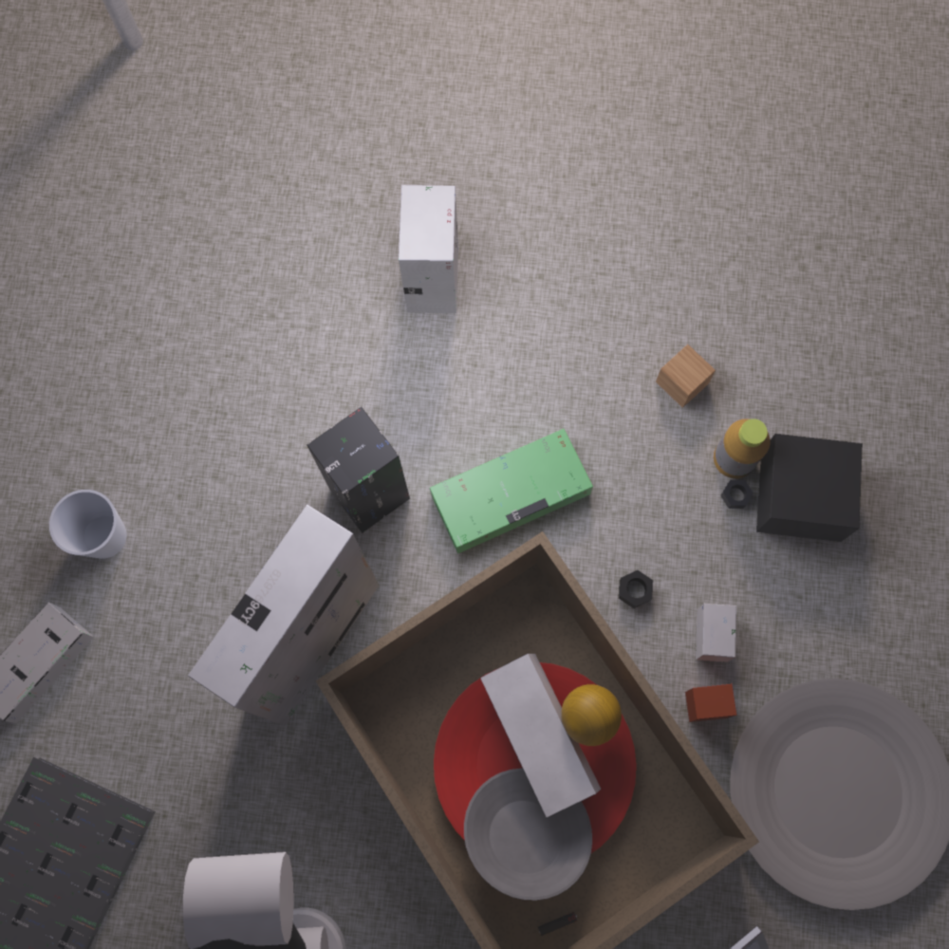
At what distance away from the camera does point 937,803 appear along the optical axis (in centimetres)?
133.4

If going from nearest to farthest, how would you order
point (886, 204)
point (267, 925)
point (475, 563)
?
point (267, 925) → point (475, 563) → point (886, 204)

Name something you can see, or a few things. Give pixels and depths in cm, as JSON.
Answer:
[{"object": "plate", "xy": [843, 793], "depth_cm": 134.9}]

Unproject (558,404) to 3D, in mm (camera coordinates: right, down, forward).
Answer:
(106, -88, 1483)

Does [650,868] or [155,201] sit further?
[155,201]

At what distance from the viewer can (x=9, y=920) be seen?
4.291 feet

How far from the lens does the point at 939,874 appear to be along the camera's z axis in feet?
4.357

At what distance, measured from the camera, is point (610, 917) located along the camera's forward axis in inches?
51.86

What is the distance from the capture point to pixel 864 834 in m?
1.337

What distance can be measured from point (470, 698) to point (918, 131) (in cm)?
96.7

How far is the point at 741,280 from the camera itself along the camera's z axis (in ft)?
5.004

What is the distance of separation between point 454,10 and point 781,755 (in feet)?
3.559

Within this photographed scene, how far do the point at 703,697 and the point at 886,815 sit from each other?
0.254m

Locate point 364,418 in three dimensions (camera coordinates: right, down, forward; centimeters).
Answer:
(-12.0, -6.1, 128.1)

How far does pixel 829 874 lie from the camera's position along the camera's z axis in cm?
132.0

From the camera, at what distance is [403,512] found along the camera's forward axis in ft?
4.749

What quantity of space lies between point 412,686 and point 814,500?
52.1 cm

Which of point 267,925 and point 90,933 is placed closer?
point 267,925
